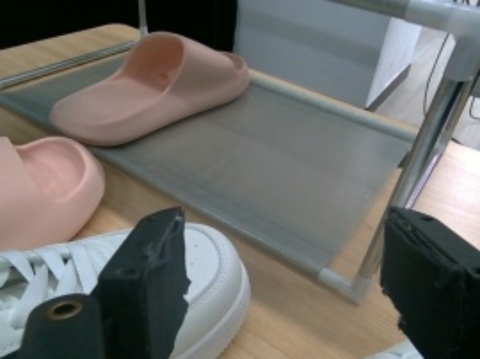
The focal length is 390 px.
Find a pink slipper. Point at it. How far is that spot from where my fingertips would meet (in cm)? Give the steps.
Where the fingertips would meet: pixel (282, 235), depth ≈ 11.2 cm
Pink slipper: pixel (178, 77), depth ≈ 41.0 cm
Forward = object depth − fingertip depth = 41.0 − 11.2 = 29.8 cm
Right of the fingertips ≈ -8.6 cm
Down from the fingertips ≈ -15.0 cm
Straight-line distance = √(forward² + right² + down²) = √(29.8² + (-8.6)² + (-15.0)²) = 34.5 cm
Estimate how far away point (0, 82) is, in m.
0.463
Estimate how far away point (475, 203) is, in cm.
37.8
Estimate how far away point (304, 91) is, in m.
0.517
